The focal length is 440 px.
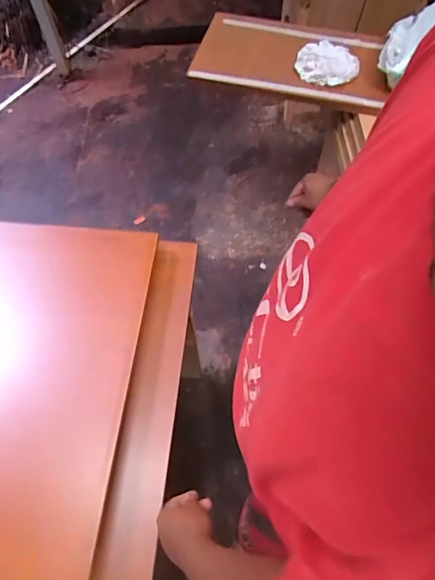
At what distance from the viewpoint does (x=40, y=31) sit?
2334 mm

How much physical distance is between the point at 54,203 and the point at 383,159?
72.45 inches

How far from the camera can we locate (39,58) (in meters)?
2.329

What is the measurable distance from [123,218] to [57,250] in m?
0.885

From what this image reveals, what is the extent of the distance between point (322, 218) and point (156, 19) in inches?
105.75

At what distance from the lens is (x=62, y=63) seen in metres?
2.281

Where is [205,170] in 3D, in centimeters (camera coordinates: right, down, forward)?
(-5.1, -50.3, 185.5)

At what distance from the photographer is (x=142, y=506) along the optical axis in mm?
826

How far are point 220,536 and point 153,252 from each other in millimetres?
850

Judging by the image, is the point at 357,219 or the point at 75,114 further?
the point at 75,114

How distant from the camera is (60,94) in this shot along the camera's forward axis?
2.213 metres

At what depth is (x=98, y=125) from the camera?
2104 millimetres

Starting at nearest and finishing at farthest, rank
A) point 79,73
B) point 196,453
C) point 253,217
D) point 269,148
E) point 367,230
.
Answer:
point 367,230 < point 196,453 < point 253,217 < point 269,148 < point 79,73

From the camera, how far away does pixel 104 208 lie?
180.4cm

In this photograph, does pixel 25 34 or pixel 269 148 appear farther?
pixel 25 34

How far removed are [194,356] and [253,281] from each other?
1.212 feet

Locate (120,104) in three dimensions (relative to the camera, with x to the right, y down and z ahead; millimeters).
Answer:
(-471, -895, 2119)

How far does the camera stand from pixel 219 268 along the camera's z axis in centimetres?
168.7

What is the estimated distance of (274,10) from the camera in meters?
2.148

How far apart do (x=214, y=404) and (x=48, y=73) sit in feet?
6.267

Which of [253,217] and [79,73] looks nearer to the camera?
[253,217]

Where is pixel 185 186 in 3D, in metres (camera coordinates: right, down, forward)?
(-0.129, -0.421, 1.782)

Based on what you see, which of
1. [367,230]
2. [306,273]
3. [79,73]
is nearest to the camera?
[367,230]
